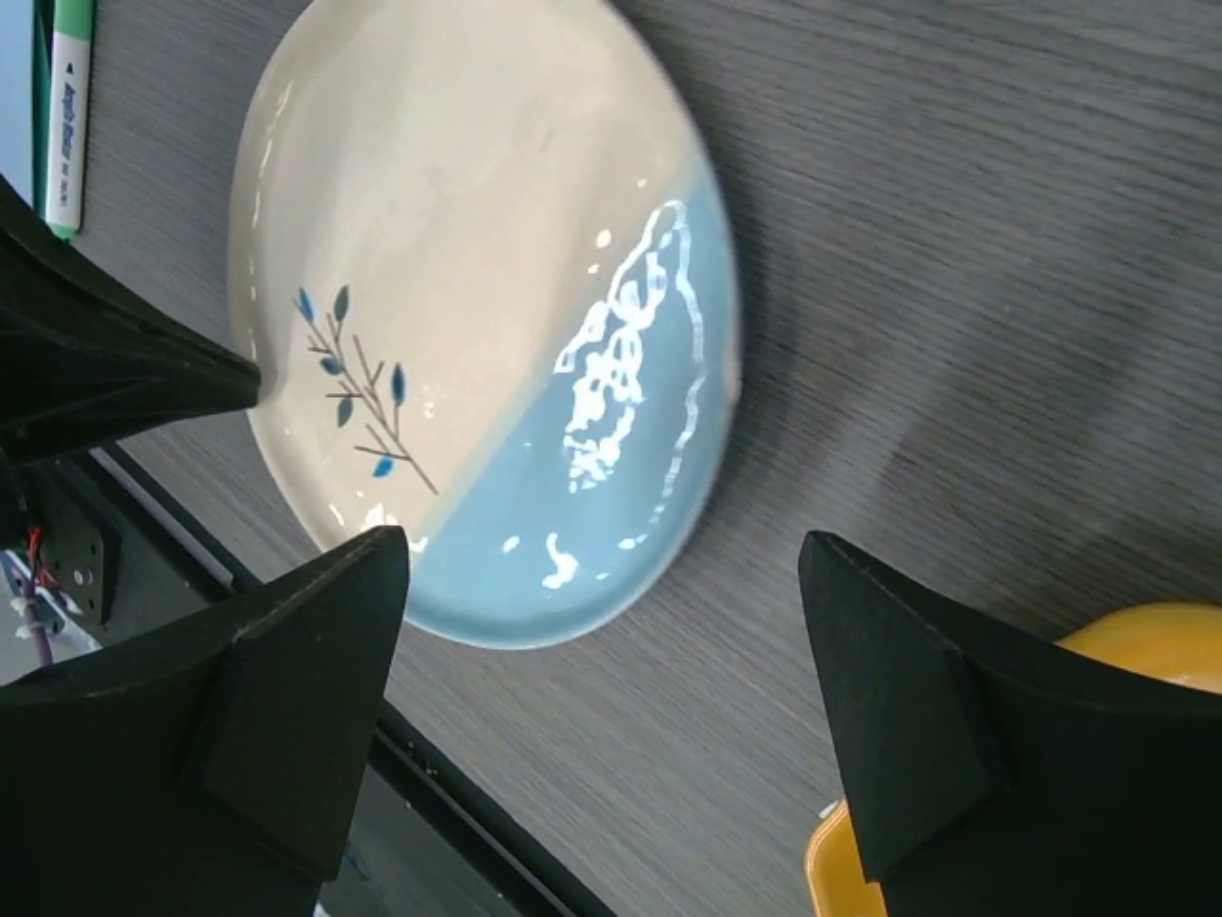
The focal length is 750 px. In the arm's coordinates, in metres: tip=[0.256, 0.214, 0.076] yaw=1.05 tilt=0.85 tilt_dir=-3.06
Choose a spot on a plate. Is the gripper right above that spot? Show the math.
Plate: pixel (485, 295)
Spot straight below the gripper: (729, 486)
Offset right in the picture ≈ -0.076 m
Offset up in the picture ≈ 0.050 m
Picture right, in the arm's axes = (cos(yaw), sin(yaw)) = (cos(1.05), sin(1.05)) = (0.498, 0.867)
Picture up, in the arm's axes = (-sin(yaw), cos(yaw)) = (-0.867, 0.498)
Move = offset right × picture right + offset up × picture up = -0.076 × (0.498, 0.867) + 0.050 × (-0.867, 0.498) = (-0.081, -0.041) m
Goal = tip + move = (0.256, 0.214) + (-0.081, -0.041) = (0.175, 0.173) m
Distance to move = √((-0.081)² + (-0.041)²) = 0.091 m
Lined up (within 0.02 m)? 0.091 ≥ 0.02, so no
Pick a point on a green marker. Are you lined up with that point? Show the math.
Green marker: pixel (69, 52)
Spot straight below the gripper: (729, 486)
Offset right in the picture ≈ -0.305 m
Offset up in the picture ≈ 0.150 m
Picture right, in the arm's axes = (cos(yaw), sin(yaw)) = (cos(1.05), sin(1.05)) = (0.498, 0.867)
Picture up, in the arm's axes = (-sin(yaw), cos(yaw)) = (-0.867, 0.498)
Move = offset right × picture right + offset up × picture up = -0.305 × (0.498, 0.867) + 0.150 × (-0.867, 0.498) = (-0.282, -0.190) m
Goal = tip + move = (0.256, 0.214) + (-0.282, -0.190) = (-0.026, 0.024) m
Distance to move = √((-0.282)² + (-0.190)²) = 0.340 m
Lined up (within 0.02 m)? 0.340 ≥ 0.02, so no
